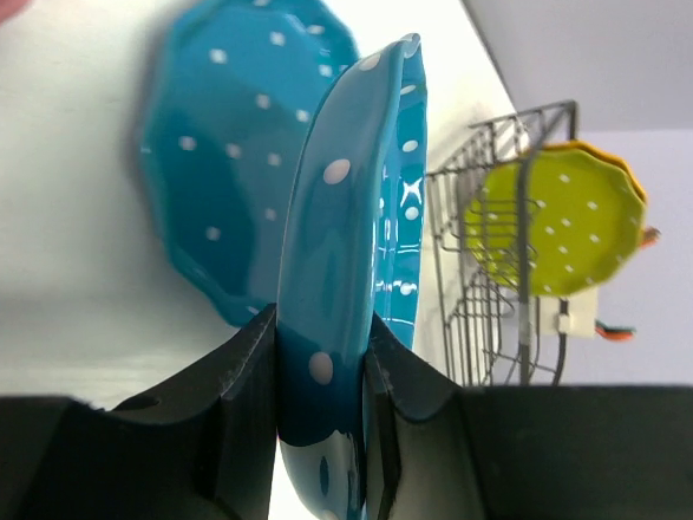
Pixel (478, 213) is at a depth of 53.3 centimetres.
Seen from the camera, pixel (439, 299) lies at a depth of 54.4 centimetres.
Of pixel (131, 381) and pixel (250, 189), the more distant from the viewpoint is pixel (250, 189).
